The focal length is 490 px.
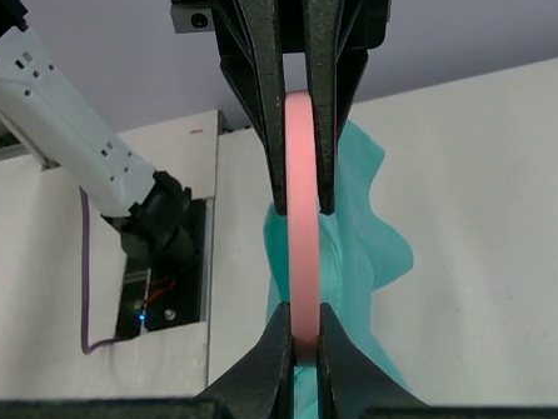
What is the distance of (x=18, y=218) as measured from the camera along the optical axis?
2.696ft

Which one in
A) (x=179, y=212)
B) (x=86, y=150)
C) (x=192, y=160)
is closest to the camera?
(x=86, y=150)

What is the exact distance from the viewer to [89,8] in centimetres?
71.3

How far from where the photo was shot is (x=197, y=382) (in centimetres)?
55.8

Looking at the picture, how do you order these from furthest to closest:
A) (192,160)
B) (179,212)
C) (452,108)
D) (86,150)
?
(192,160), (452,108), (179,212), (86,150)

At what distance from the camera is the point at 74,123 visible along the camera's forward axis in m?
0.477

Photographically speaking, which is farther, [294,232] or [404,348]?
[404,348]

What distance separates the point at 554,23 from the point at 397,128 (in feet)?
0.979

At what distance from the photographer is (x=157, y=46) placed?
762 mm

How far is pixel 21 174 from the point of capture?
0.894 meters

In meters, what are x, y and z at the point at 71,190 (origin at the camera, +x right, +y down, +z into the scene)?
(-0.337, -0.029, 0.829)

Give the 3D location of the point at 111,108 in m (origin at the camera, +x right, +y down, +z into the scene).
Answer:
(-0.275, -0.167, 0.846)

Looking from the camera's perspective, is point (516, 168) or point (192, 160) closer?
point (516, 168)

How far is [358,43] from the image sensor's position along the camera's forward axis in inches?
7.06

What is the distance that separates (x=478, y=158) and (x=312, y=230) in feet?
1.997

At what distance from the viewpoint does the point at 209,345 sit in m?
0.585

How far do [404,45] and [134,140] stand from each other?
47.0 cm

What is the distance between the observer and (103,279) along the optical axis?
0.692 metres

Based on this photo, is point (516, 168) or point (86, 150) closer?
point (86, 150)

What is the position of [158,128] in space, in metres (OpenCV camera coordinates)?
(-0.205, -0.138, 0.866)

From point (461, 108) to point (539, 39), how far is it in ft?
0.618

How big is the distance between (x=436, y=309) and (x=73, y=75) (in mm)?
643

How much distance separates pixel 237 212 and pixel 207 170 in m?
0.101
